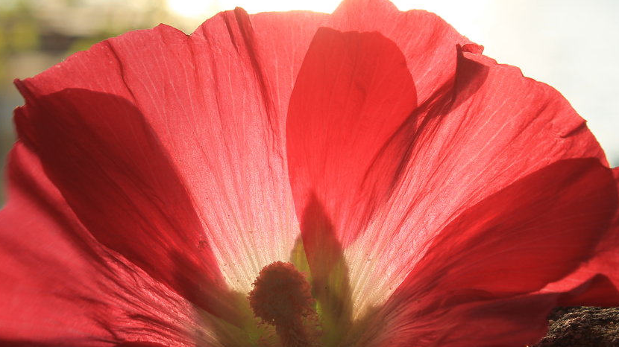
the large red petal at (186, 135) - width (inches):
1.6
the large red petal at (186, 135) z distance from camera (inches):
7.5
